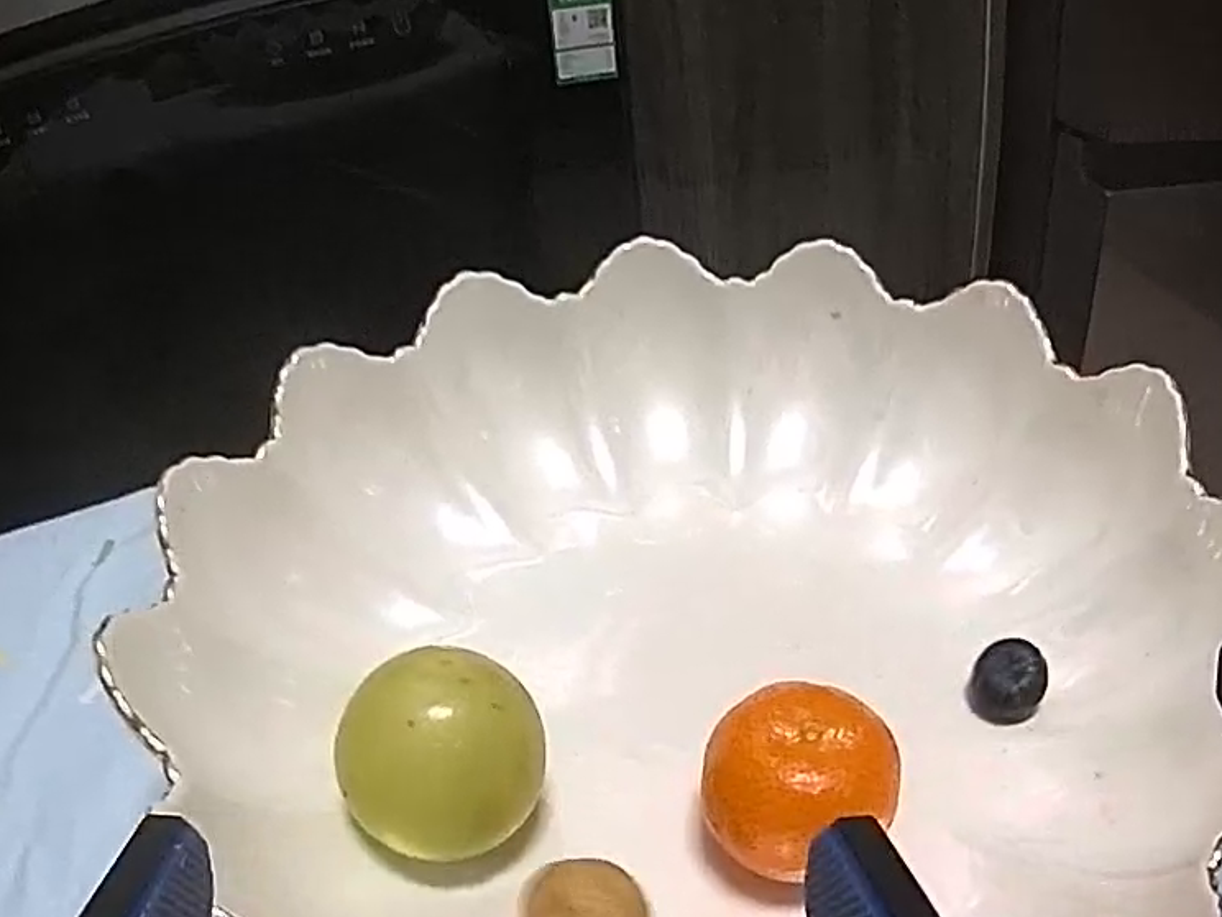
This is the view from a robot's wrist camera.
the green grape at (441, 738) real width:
0.046 m
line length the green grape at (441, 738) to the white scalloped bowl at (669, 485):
0.148 m
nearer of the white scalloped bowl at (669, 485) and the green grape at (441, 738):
The green grape
